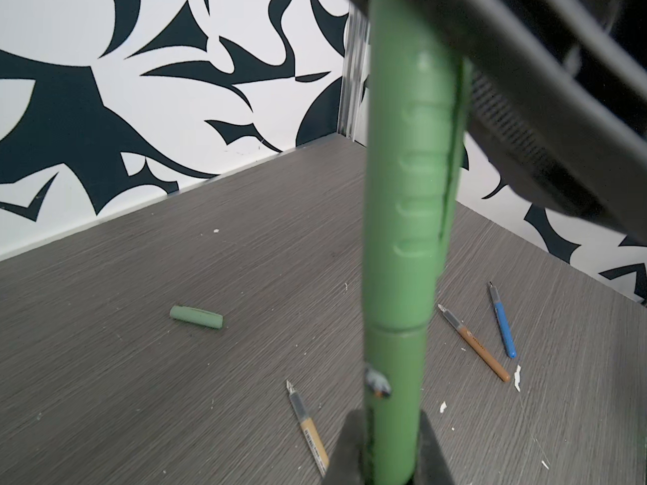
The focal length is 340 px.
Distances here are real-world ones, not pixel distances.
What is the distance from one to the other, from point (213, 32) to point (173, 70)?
0.273 feet

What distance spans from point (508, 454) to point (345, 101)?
728 millimetres

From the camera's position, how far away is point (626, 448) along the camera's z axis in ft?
1.06

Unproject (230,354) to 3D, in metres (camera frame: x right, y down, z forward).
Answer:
(-0.098, 0.115, 0.397)

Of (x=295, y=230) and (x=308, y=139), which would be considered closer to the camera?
(x=295, y=230)

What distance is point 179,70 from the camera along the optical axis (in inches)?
21.35

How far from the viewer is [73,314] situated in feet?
1.39

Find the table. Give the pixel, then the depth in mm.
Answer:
(100, 394), 363 mm

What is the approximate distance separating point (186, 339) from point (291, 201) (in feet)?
0.92

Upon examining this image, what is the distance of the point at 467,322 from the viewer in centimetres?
43.8

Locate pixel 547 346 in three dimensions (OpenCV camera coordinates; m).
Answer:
(0.310, 0.135, 0.415)

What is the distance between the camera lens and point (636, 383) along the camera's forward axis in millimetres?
379

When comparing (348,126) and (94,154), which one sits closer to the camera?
(94,154)

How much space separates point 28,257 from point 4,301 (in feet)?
0.21

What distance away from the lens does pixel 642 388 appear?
37.4 cm

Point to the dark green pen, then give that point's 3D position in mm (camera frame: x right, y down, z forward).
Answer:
(393, 378), at (13, 24, 61)

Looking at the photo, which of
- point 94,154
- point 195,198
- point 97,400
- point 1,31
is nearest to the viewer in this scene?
point 97,400

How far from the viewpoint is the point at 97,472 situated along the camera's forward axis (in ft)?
1.04

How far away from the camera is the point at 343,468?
0.227 ft
